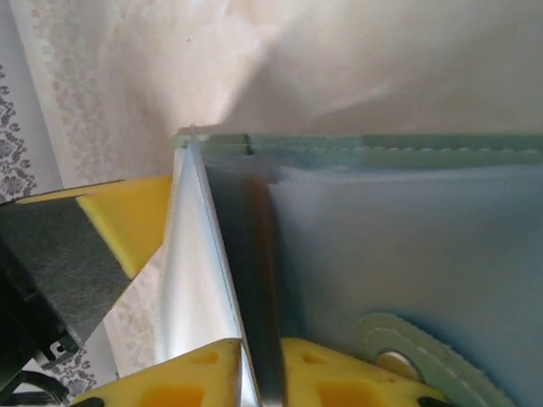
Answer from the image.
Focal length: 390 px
I want to know how far the open card holder seen at (416, 146) is from the camera.
Depth: 0.067 m.
Please compare the blue credit card seen at (202, 266) and the surface at (142, 111) and say which is nearer to the camera.
The blue credit card seen at (202, 266) sits closer.
Which is further off, the surface at (132, 17) or the surface at (395, 75)?
I'd go with the surface at (132, 17).
Report the depth value at the surface at (227, 370).
Estimated at 0.073 m.
ok so the surface at (226, 1) and the surface at (18, 381), which one is further away from the camera in this shot
The surface at (18, 381).
